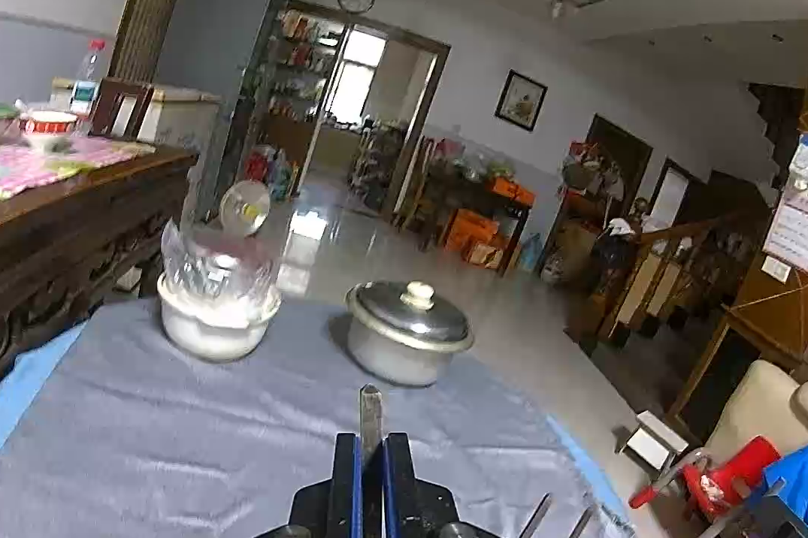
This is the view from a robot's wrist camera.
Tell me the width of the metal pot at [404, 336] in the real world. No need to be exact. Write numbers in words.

twenty centimetres

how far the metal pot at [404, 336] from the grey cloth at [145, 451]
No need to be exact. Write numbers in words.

forty centimetres

